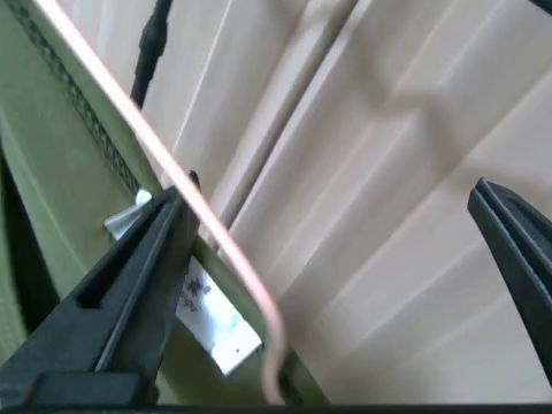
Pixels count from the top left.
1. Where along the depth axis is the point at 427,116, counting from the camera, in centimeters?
54.8 cm
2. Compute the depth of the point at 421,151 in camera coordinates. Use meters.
0.575 m
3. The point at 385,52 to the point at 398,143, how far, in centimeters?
14.2 cm
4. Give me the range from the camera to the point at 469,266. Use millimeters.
598 mm
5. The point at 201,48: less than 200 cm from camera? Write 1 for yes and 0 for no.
1
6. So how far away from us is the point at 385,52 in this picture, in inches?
21.2 in
